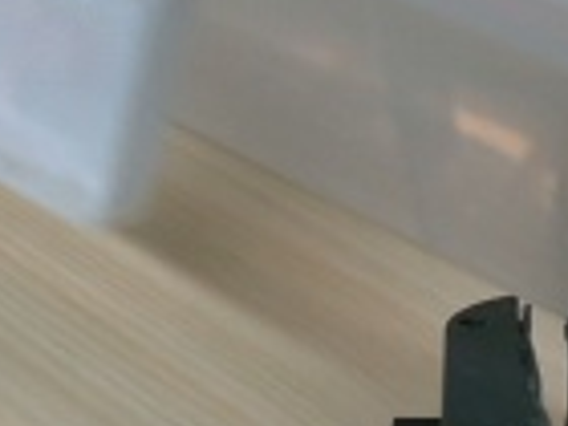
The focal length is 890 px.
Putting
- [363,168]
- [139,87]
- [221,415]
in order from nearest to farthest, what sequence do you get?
[139,87] < [221,415] < [363,168]

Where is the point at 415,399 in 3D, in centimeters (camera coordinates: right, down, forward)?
(2.8, 4.0, 18.6)

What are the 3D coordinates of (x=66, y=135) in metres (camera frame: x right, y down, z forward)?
(-0.033, -0.012, 0.153)

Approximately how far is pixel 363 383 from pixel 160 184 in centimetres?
7.4

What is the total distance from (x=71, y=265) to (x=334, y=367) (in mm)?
70

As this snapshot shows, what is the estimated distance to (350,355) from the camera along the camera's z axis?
0.195 meters

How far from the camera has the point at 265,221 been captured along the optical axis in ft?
0.711

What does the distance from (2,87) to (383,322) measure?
0.089 meters

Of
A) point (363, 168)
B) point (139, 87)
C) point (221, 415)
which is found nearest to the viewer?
point (139, 87)

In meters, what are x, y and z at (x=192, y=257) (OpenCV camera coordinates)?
(-0.020, 0.011, 0.217)

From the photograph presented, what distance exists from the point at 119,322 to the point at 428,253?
72 mm

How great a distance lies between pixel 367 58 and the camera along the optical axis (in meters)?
0.235

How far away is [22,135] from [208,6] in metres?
0.109

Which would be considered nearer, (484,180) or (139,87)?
(139,87)

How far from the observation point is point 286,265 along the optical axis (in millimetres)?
210

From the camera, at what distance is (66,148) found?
0.503 ft

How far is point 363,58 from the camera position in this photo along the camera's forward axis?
235 millimetres

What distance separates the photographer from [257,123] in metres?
0.232

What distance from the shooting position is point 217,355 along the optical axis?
20.3cm

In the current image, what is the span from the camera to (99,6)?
14.7cm

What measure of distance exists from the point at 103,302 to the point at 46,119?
7.1cm

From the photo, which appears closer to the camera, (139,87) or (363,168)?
(139,87)
